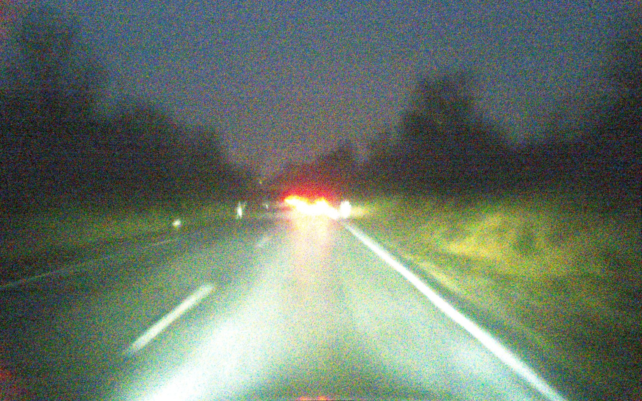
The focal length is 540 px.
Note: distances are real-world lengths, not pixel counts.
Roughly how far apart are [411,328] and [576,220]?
9854 millimetres

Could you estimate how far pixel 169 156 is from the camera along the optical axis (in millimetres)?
41480

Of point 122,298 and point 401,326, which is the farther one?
point 122,298

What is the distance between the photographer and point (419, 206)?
36.5 m

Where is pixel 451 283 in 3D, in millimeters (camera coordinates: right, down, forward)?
(2255, 1480, 9726)

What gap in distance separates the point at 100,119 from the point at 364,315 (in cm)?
2618

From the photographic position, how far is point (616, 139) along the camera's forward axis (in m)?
14.6

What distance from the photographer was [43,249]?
1733cm

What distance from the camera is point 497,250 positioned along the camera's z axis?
15678 mm

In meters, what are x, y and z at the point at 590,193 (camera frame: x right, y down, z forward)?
(7.50, -0.11, 15.32)

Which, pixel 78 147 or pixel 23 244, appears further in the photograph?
pixel 78 147

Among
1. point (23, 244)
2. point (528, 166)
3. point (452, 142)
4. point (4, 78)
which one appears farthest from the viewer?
point (452, 142)

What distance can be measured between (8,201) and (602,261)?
2017 cm

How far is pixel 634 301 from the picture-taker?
29.2 feet

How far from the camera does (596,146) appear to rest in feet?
49.0

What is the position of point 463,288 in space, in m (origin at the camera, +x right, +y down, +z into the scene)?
(2.33, 1.47, 9.14)

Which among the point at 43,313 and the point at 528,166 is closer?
the point at 43,313

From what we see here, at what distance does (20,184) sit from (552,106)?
21966mm

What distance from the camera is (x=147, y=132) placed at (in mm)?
36392

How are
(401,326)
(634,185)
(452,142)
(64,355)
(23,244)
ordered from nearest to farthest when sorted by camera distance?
(64,355) < (401,326) < (634,185) < (23,244) < (452,142)

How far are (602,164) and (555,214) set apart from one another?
1.87 metres

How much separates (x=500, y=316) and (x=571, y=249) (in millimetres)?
6311

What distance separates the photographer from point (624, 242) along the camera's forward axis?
11214mm
